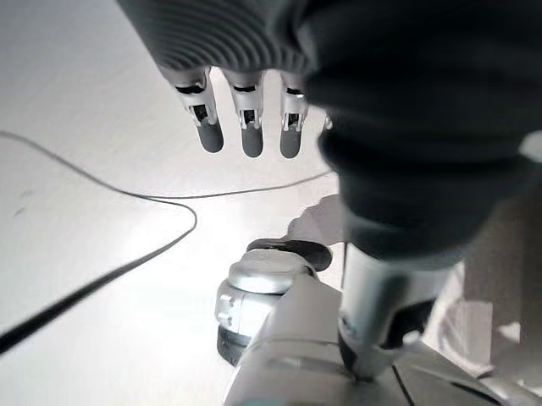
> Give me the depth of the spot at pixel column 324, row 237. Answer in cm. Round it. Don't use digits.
sixty-one centimetres
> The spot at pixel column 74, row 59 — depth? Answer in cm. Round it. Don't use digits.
sixty-four centimetres
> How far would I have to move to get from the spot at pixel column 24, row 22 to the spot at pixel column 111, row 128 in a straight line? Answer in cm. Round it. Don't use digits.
thirty-six centimetres
